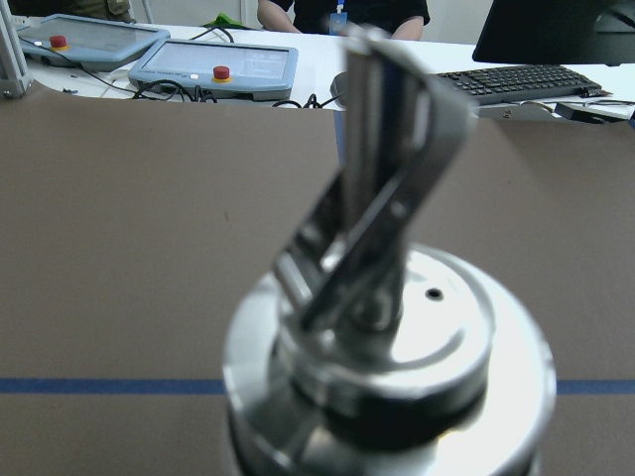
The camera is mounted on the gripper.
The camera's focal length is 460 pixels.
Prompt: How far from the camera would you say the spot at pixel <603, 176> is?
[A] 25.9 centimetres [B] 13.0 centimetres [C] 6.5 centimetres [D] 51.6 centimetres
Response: D

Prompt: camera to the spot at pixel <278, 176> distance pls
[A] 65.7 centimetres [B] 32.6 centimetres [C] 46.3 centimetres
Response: C

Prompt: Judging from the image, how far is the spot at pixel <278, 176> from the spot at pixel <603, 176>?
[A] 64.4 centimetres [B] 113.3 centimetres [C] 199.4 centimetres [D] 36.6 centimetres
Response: D

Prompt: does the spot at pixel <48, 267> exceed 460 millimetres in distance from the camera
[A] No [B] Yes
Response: A

